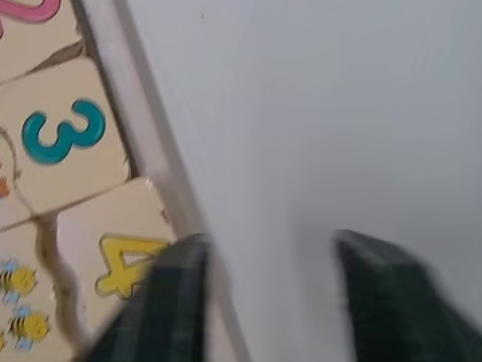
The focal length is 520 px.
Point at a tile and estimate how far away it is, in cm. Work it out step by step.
Pixel: (52, 113)
Edges: (17, 150), (115, 118)
Apparent size = sqrt((115 - 17)^2 + (150 - 118)^2) = 103 px
Physical size ≈ 2.8 cm
Depth = focal length * physical size / apparent size = 520 * 2.8 / 103 = 14.1 cm
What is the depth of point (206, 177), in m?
0.140
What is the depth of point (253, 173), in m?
0.141
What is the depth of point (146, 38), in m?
0.145
